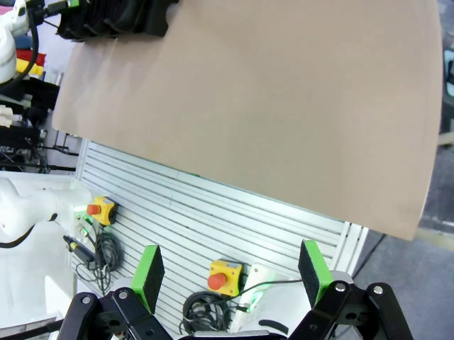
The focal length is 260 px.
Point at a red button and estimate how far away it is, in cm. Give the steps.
Position in the image: (216, 280)
Opposite edges: (209, 287), (224, 273)
Size in the image = sqrt((224 - 209)**2 + (287 - 273)**2) = 21 px
Physical size ~ 4.8 cm
Depth = focal length * physical size / size in the image = 260 * 4.8 / 21 = 59.4 cm
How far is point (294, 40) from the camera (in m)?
0.475
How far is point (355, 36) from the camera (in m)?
0.421
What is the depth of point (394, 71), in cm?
39.0
